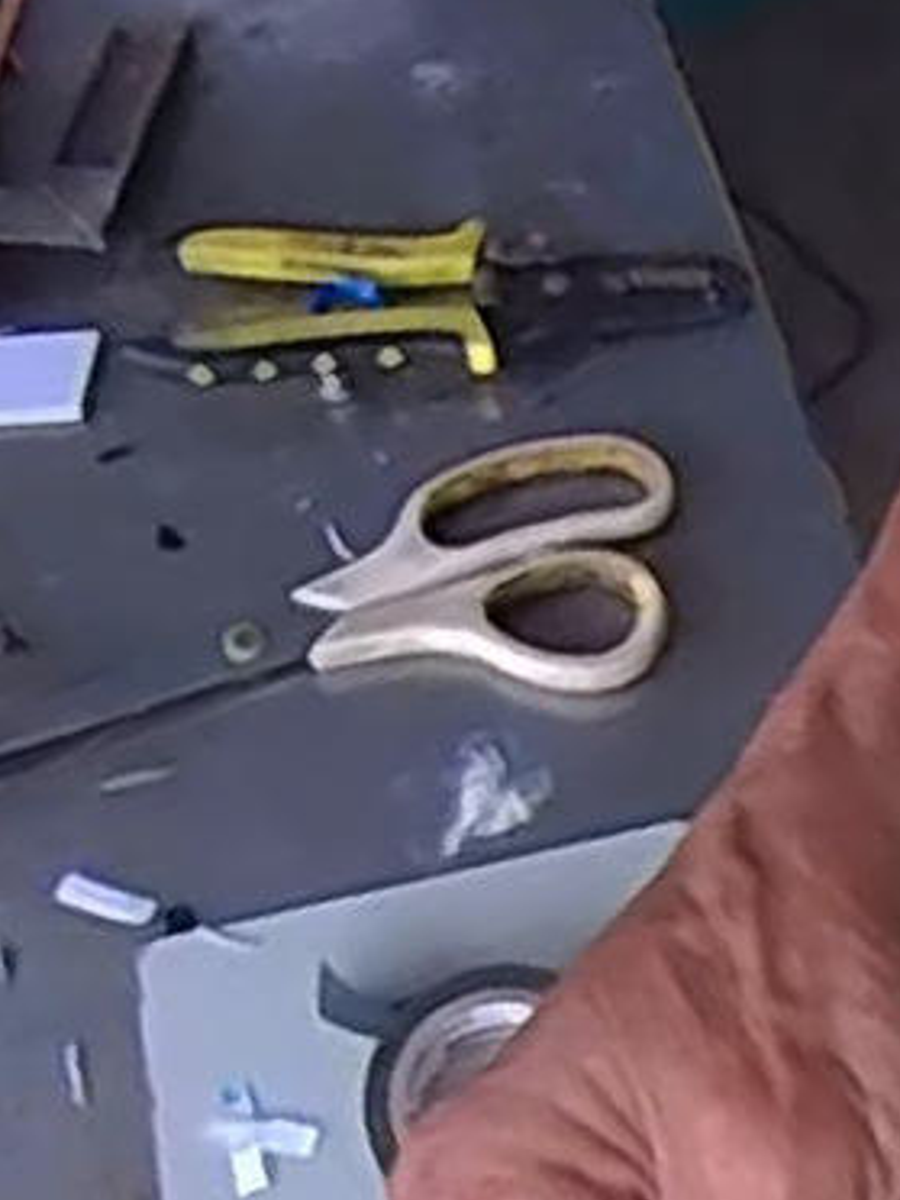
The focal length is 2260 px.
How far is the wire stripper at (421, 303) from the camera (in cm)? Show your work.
Endpoints: (185, 321), (737, 314)
True span ≈ 15.9 cm
Span in pixels = √((737 − 185)² + (321 − 314)²) = 552 px
Depth = focal length × true span / span in pixels = 2260 × 15.9 / 552 = 65.1 cm
